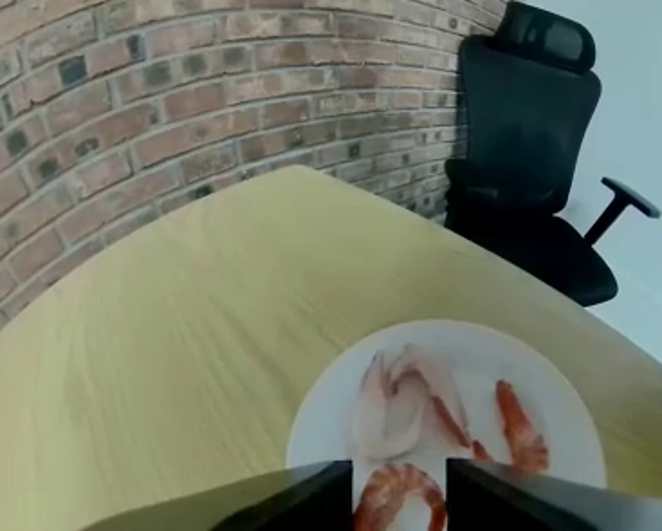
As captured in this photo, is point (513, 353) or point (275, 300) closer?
point (513, 353)

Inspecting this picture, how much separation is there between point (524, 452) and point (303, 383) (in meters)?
0.123

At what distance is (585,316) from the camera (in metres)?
0.148

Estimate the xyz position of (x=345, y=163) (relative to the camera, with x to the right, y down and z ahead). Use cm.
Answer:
(3.2, -27.1, 73.1)

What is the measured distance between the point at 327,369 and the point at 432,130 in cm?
92.3

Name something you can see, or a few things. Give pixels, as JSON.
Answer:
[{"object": "curled shrimp", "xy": [372, 521]}]

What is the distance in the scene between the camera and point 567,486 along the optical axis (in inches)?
1.54

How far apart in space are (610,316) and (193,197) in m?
1.541

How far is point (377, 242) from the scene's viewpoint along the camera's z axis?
0.808 ft

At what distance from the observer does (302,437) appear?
11.1 cm

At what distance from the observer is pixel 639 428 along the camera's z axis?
0.248ft

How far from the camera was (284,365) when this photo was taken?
0.158 metres

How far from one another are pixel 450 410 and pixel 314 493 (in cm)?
8.3

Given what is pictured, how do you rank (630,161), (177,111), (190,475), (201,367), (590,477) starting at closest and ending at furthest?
(590,477) < (190,475) < (201,367) < (177,111) < (630,161)

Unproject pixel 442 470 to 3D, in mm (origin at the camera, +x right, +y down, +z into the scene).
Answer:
(48, 93, 94)

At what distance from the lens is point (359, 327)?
0.567 ft

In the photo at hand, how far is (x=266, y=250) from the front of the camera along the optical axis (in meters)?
0.260

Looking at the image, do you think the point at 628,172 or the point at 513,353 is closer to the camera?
the point at 513,353
